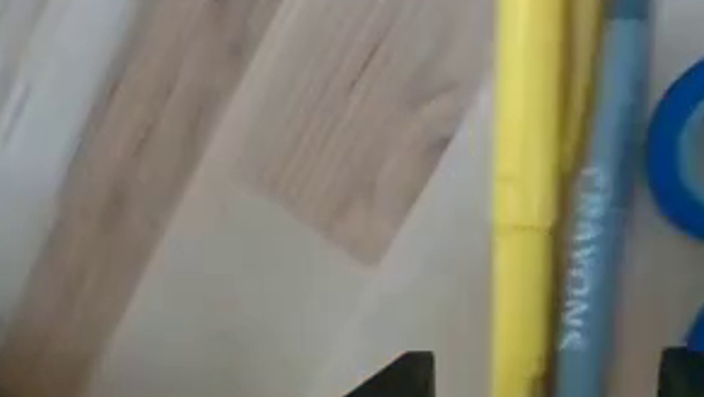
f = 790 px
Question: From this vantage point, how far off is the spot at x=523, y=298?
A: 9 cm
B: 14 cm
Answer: B: 14 cm

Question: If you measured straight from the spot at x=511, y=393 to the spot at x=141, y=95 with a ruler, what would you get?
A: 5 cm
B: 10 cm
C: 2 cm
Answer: B: 10 cm

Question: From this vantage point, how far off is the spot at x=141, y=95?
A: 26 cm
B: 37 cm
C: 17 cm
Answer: C: 17 cm

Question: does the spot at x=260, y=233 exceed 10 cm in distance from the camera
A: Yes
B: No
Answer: A: Yes

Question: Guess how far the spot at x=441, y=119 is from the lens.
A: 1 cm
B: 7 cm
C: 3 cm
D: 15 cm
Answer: D: 15 cm

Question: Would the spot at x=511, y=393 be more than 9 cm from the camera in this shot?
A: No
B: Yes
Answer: B: Yes

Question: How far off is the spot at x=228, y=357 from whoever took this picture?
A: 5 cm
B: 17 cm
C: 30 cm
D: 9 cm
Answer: B: 17 cm

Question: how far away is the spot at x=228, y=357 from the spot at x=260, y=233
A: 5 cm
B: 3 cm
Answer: B: 3 cm

